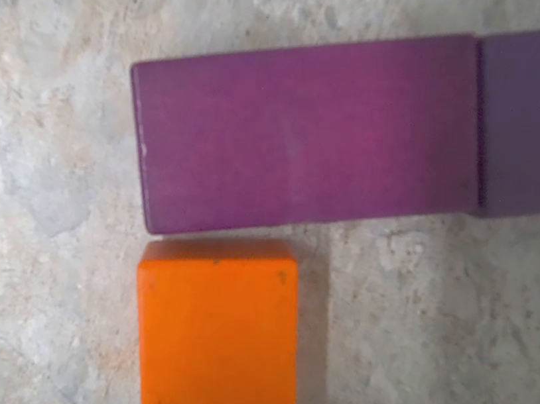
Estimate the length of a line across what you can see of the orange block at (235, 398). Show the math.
True span ≈ 2.8 cm
Edge pixels: (141, 398), (296, 398)
Apparent span = 296 − 141 = 155 px
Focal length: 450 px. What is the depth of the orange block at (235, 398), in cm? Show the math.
Distance from the camera = focal length × true span / apparent span = 450 × 2.8 / 155 = 8.1 cm
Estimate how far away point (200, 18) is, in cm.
9.4
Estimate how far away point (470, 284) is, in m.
0.100
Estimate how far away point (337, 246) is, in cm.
10.0
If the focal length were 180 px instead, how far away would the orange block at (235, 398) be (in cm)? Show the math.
Distance from the camera = focal length × true span / apparent span = 180 × 2.8 / 155 = 3.3 cm
